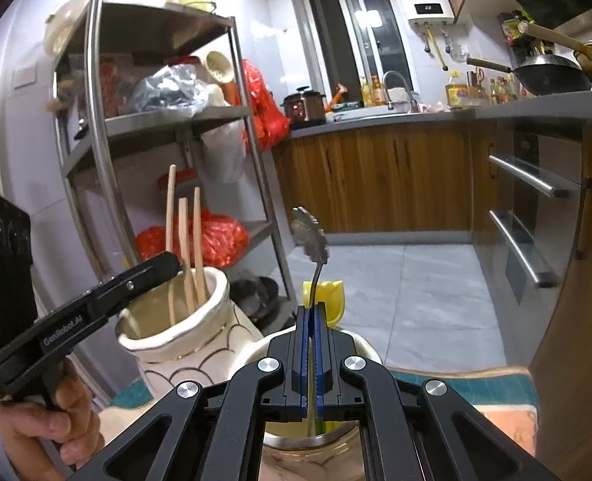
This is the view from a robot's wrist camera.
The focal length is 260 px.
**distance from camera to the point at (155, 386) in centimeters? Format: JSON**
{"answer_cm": 11.9}

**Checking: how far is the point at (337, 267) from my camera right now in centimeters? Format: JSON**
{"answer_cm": 148.2}

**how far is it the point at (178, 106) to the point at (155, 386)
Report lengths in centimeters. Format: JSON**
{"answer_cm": 61.8}

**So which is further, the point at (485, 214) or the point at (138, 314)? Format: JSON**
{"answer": "point at (485, 214)"}

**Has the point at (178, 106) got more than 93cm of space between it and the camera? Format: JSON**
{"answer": false}

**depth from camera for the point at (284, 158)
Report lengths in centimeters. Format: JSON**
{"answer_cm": 161.6}

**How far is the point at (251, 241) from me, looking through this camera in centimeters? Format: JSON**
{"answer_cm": 82.4}

